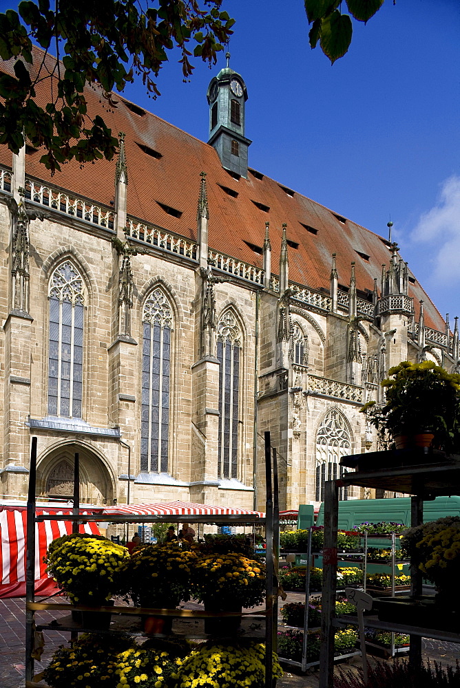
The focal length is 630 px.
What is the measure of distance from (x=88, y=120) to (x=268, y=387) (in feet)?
36.2

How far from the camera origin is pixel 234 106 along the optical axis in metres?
34.8

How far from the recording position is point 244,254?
26.3 meters

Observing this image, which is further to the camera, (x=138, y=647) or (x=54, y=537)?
(x=54, y=537)

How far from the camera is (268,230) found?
94.1ft

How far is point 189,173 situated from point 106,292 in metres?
10.5

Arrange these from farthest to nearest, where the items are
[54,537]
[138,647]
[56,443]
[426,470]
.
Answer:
[56,443] → [54,537] → [138,647] → [426,470]

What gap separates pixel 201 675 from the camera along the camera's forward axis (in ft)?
13.5

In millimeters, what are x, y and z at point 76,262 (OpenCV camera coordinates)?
(-4793, -2541, 19719)

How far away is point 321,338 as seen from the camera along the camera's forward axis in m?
27.3

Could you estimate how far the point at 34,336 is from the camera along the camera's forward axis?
60.4ft

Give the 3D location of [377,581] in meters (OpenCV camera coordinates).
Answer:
(2.09, 3.38, 9.02)

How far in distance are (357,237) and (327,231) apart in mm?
3421

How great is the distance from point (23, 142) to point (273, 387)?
63.0 feet

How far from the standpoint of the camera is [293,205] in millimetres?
34281

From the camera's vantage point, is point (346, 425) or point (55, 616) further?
point (346, 425)

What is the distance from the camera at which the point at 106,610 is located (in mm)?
4527

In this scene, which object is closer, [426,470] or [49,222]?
[426,470]

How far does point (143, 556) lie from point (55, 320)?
1554 cm

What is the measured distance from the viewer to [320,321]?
89.4ft

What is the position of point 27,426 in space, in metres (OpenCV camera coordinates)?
(-5.34, 2.17, 16.72)

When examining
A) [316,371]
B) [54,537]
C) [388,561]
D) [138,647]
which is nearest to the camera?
[138,647]

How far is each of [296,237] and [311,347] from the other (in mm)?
7127
